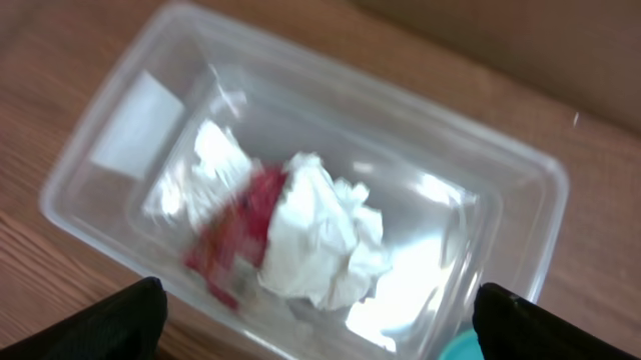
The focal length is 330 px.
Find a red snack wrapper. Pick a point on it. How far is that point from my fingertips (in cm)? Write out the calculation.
Where the fingertips would meet: at (318, 295), depth ≈ 9.5 cm
Red snack wrapper: at (225, 255), depth ≈ 28.8 cm
Forward = object depth − fingertip depth = 28.8 − 9.5 = 19.3 cm
Right of the fingertips ≈ -8.4 cm
Down from the fingertips ≈ 3.3 cm
Total distance = √(forward² + right² + down²) = √(19.3² + (-8.4)² + 3.3²) = 21.3 cm
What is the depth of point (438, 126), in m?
0.241
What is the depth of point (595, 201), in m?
0.304
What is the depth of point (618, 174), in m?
0.308
